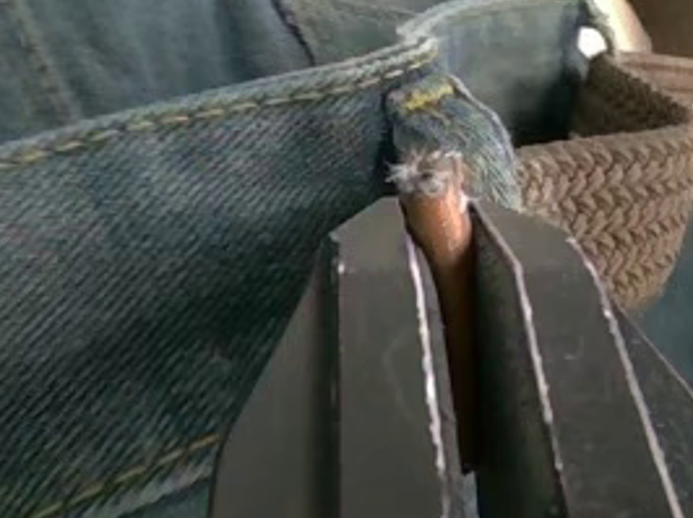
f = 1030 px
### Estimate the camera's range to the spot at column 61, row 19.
Its depth is about 18.5 cm.

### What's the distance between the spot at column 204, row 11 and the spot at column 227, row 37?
Looks like 0.7 cm.

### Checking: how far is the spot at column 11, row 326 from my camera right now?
Looks like 10.9 cm.

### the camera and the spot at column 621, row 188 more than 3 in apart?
yes

